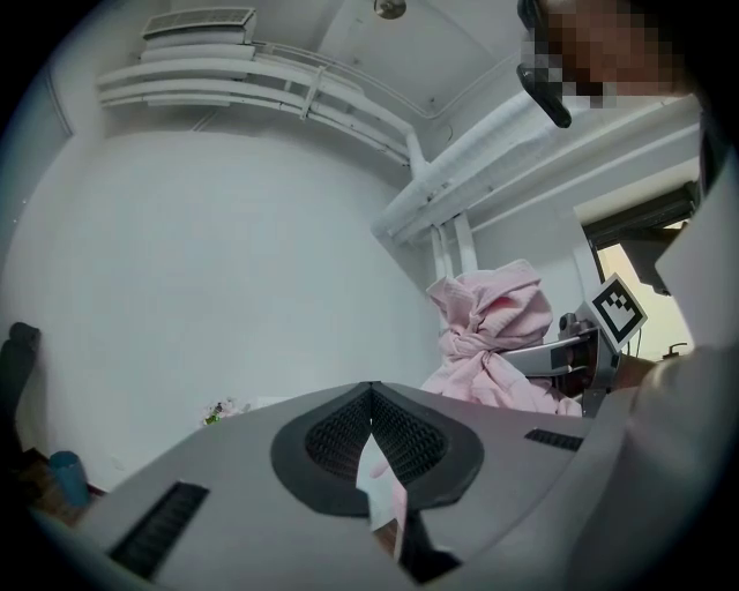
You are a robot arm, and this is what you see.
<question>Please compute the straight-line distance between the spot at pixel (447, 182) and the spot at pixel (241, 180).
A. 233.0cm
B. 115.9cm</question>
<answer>B.</answer>
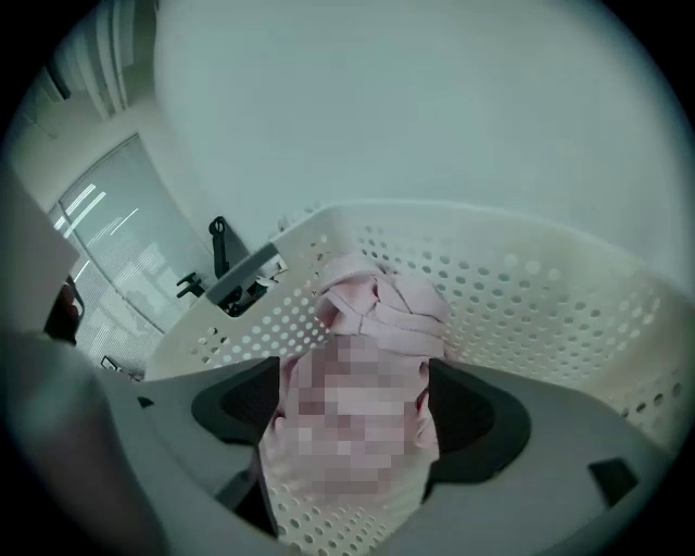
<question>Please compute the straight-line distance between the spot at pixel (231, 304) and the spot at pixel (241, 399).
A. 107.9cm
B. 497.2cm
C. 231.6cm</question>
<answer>C.</answer>
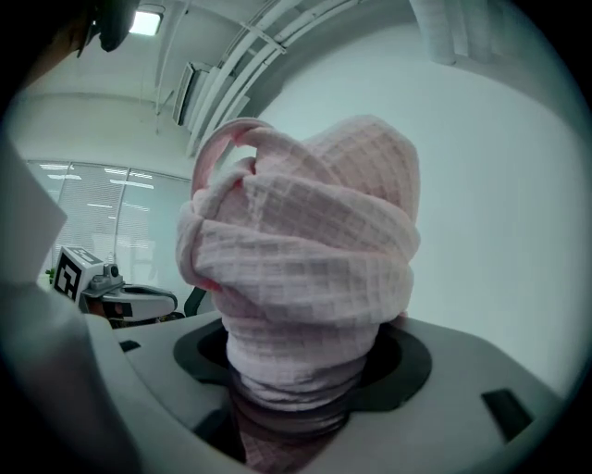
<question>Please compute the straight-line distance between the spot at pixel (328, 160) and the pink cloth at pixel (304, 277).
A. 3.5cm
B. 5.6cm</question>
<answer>B.</answer>
